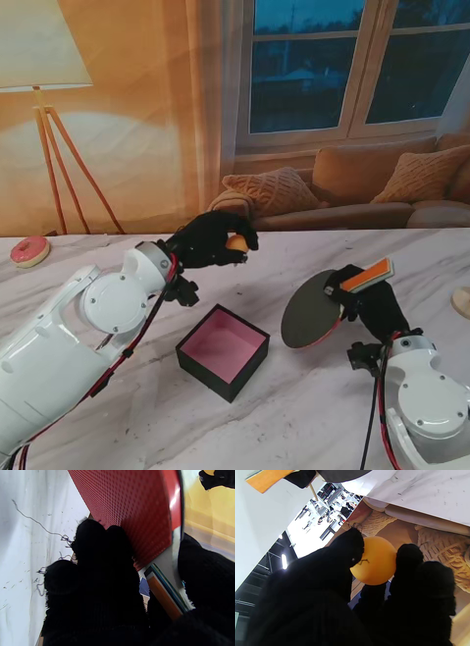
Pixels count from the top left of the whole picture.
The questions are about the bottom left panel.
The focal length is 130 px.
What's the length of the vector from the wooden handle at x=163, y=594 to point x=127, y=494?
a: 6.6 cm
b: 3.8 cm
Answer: a
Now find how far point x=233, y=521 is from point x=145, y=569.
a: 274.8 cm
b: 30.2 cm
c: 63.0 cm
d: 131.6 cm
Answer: c
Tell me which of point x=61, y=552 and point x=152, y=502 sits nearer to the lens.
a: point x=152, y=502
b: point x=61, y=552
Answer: a
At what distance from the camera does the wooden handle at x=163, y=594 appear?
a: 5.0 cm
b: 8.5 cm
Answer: b
